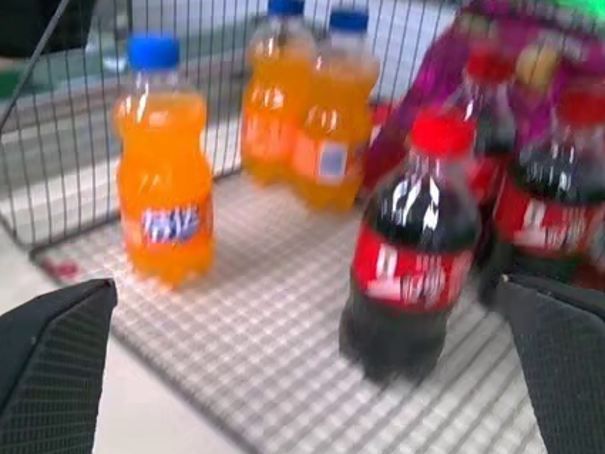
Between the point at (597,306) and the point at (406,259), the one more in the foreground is the point at (597,306).
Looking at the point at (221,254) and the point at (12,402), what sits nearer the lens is the point at (12,402).
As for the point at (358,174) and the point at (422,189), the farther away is the point at (358,174).
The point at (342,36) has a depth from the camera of 16.6 inches.
